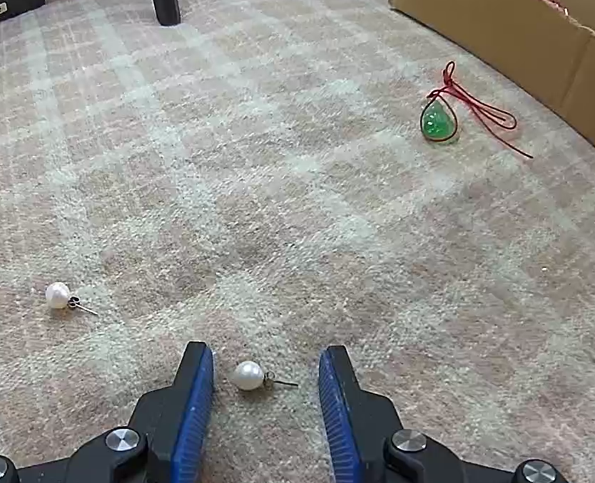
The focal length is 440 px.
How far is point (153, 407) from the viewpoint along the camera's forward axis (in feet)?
0.29

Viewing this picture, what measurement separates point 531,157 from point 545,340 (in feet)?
0.33

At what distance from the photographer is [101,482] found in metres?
0.06

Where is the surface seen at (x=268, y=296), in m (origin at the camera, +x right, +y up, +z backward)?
(-0.009, -0.017, -0.137)

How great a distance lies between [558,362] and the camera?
131mm

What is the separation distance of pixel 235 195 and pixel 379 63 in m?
0.13

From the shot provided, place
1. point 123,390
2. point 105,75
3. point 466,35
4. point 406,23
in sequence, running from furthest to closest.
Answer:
point 406,23
point 466,35
point 105,75
point 123,390

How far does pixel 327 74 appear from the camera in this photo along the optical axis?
0.22 m

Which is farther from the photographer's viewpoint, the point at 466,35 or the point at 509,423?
the point at 466,35

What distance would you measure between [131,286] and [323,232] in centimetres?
6.8

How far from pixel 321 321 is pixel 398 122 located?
0.11m

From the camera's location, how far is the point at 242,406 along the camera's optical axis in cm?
11.5

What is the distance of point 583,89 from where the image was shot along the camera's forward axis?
0.649 feet

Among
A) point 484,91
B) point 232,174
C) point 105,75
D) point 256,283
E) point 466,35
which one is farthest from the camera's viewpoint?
point 466,35

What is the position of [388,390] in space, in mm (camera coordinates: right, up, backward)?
(27, -43, -122)

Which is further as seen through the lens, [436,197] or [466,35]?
[466,35]

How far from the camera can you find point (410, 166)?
0.589 feet

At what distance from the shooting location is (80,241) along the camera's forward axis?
14.1cm

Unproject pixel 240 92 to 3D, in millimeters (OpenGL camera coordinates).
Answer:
(-27, 71, -200)

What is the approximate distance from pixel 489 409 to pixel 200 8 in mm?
280

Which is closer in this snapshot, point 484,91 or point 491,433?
point 491,433

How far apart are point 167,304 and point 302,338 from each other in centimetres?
4.3

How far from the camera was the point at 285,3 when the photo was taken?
0.27 meters
